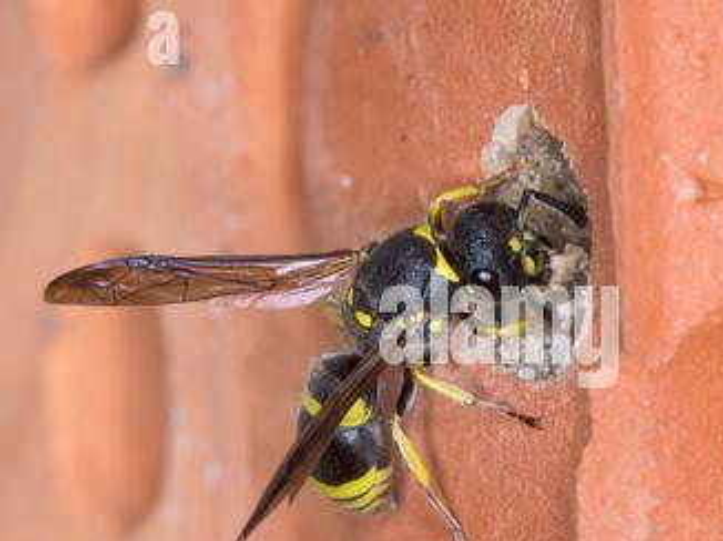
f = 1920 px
[request] Where along the depth axis is the clay nest plug seen at (546, 236), counting from the camera, in cm?
[reply] 5.4 cm
[request] How much distance separates the camera from the black and yellow wasp seen at (347, 375), in cm?
[reply] 5.7 cm
